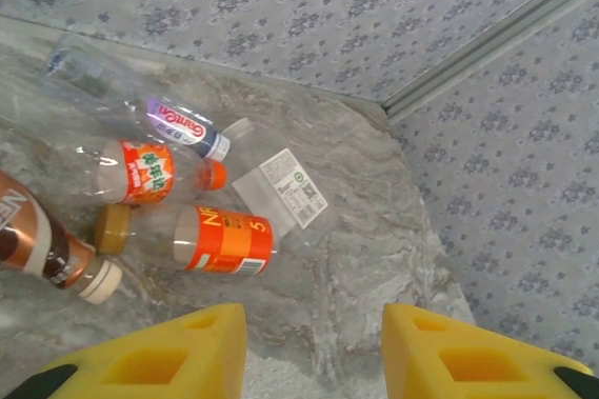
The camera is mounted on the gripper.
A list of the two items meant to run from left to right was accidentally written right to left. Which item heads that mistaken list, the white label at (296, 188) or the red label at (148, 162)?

The white label

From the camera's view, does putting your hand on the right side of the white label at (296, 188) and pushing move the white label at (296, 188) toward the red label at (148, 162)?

Yes

